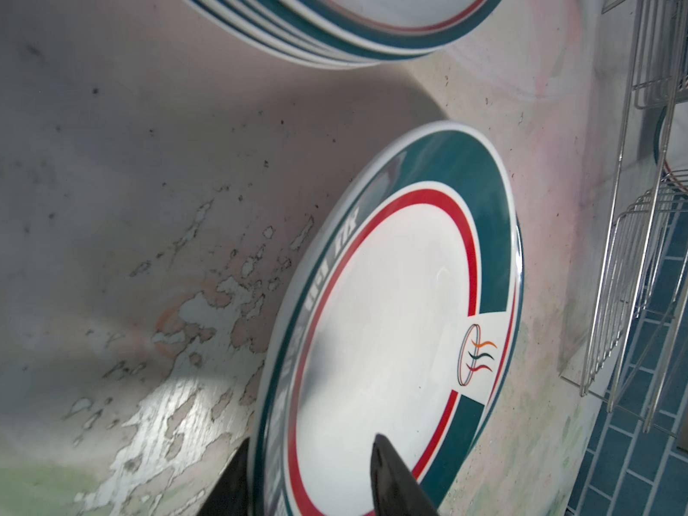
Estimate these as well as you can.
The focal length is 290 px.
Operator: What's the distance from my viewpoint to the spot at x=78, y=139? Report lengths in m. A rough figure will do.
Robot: 0.08 m
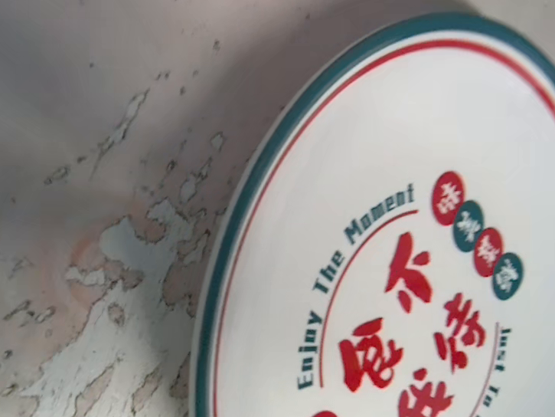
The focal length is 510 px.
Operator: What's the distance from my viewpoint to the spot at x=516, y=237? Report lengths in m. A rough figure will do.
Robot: 0.23 m
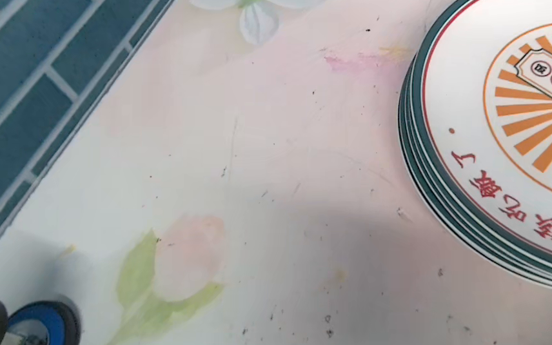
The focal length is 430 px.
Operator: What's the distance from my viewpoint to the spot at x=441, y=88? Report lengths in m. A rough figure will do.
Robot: 0.22 m
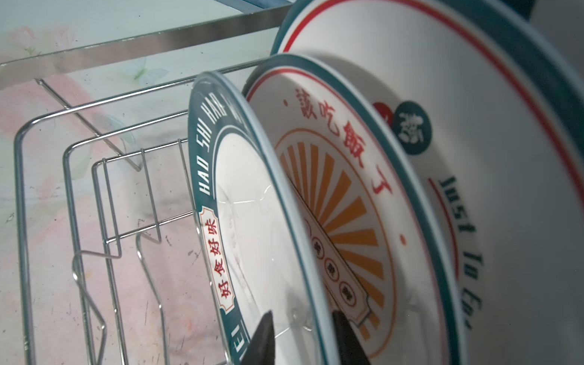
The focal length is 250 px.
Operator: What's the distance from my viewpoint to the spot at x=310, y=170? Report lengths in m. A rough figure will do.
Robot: 0.12 m
